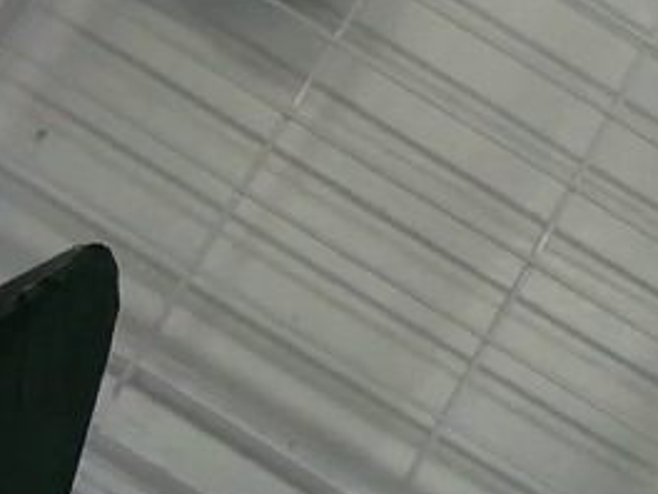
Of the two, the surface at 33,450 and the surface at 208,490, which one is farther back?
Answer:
surface at 208,490
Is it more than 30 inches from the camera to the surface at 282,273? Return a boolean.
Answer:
False
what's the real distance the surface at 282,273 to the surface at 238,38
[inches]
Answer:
3.2
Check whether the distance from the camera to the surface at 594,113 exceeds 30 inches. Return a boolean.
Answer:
False
